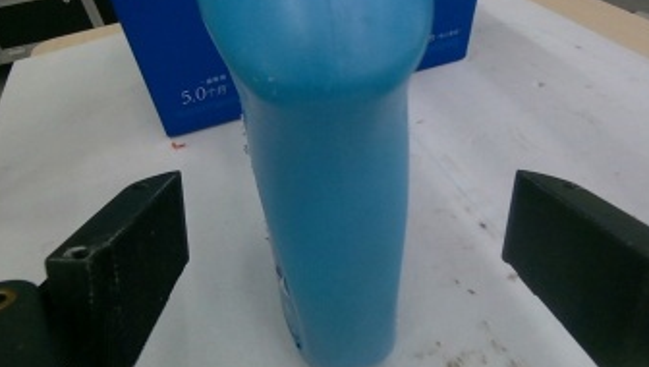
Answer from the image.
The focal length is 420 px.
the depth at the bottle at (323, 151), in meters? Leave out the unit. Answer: 0.089
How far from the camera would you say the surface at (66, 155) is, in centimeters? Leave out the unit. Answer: 29.6
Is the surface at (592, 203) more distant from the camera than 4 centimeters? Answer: Yep
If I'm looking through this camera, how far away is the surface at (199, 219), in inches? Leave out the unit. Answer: 9.6
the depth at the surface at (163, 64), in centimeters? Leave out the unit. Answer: 26.0
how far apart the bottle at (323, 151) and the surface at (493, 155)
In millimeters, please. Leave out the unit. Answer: 205
